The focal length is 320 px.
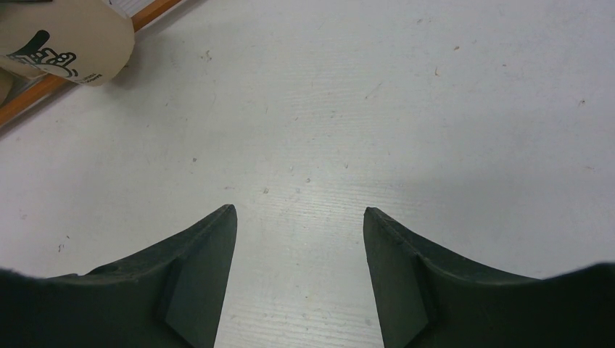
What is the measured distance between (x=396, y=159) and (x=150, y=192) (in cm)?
26.3

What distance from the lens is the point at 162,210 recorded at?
1.106 ft

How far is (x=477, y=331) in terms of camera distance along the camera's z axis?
0.185 ft

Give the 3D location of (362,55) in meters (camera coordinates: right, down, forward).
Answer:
(0.056, -0.116, 0.310)

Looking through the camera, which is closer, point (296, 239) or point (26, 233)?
point (296, 239)

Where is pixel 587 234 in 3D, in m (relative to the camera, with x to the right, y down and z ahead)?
(0.201, 0.044, 0.222)

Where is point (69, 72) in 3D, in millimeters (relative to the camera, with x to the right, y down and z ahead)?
(-244, -105, 322)

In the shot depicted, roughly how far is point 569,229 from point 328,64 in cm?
24.5

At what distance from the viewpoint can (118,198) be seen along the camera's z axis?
35.9 centimetres

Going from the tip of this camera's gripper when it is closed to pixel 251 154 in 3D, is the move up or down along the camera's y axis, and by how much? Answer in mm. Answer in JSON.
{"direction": "up", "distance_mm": 38}

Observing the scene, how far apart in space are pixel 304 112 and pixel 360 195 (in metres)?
0.101

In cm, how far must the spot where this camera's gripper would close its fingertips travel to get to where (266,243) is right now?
15.5

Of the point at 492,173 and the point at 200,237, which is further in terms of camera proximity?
the point at 492,173

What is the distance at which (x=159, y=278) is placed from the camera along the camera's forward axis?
71mm

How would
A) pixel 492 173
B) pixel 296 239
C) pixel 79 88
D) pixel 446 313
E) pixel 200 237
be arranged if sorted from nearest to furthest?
pixel 446 313, pixel 200 237, pixel 492 173, pixel 296 239, pixel 79 88

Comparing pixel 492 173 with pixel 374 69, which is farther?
pixel 374 69

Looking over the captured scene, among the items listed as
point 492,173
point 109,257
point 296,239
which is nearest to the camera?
point 492,173

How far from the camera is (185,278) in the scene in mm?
86

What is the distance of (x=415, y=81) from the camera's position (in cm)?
28.7

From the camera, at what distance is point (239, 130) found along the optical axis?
1.088 feet

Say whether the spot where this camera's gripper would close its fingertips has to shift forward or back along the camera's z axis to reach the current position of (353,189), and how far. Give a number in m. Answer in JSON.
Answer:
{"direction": "forward", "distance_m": 0.131}

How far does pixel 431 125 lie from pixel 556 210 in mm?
112

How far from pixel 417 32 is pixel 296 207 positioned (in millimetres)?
203

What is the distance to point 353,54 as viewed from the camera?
0.313m

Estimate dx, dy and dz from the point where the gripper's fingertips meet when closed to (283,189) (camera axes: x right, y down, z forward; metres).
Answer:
(-0.017, -0.003, 0.151)

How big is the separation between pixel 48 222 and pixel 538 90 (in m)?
0.539

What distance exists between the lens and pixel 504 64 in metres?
0.267
